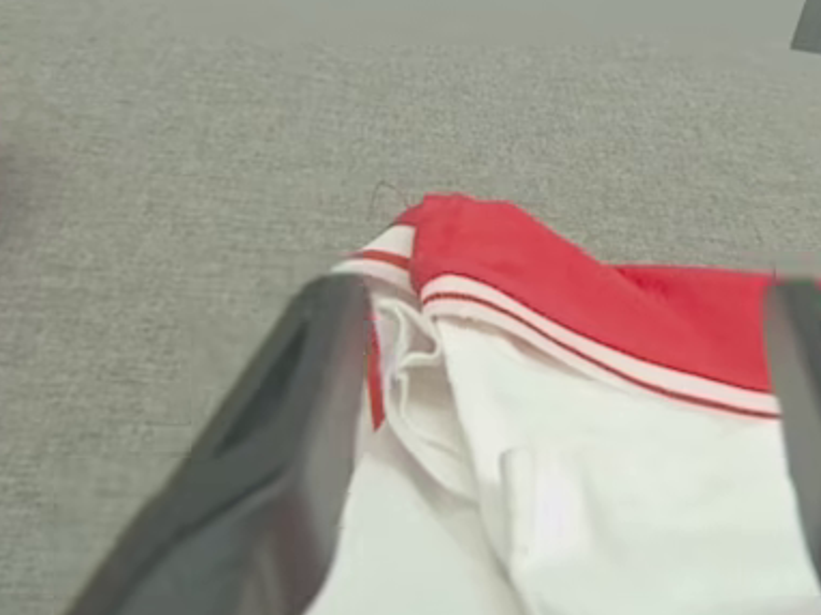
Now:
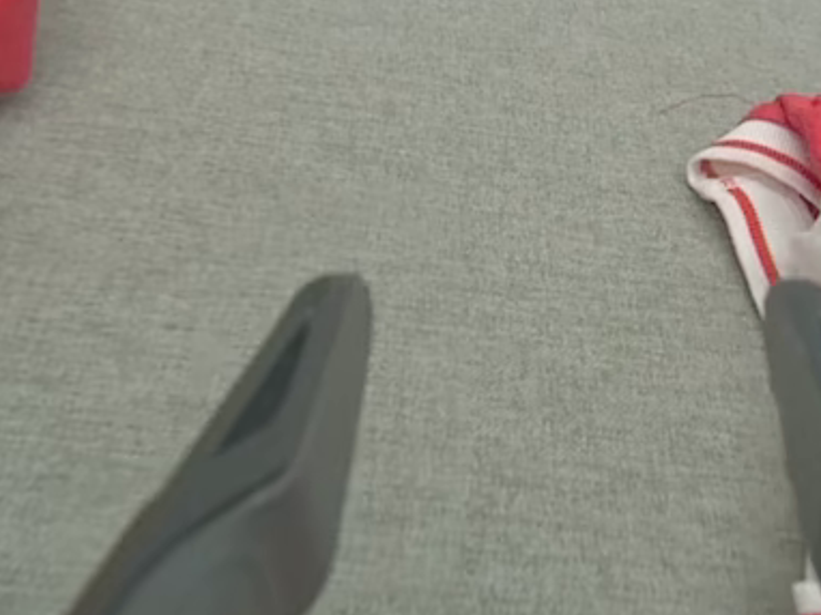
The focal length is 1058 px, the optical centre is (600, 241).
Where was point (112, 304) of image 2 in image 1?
[46, 471]
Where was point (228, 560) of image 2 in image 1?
on the gripper
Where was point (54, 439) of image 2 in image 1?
out of view
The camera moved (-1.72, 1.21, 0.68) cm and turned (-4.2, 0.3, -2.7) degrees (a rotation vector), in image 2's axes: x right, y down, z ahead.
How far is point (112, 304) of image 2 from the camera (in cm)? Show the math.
Match in image 1: (46, 471)
Lens distortion: small
Without the rotation = (46, 471) rotated by (4.2, -0.3, 2.7) degrees = (37, 365)
Shift in x = 37 − 112 = -75 px
Pixels from centre = 37 − 600 = -563 px
Depth = (focal length × move right − pixels from centre × move ahead) ÷ shift = (1058 × (-1.72) − (-563) × 0.68) ÷ (-75) = (-1819.76 − (-382.84)) ÷ (-75) = -1436.92 ÷ (-75) = 19.2 cm
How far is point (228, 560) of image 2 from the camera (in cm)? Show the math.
Match in image 1: it moves with the camera, so can't triangulate
Estimated depth ≈ 7.4 cm
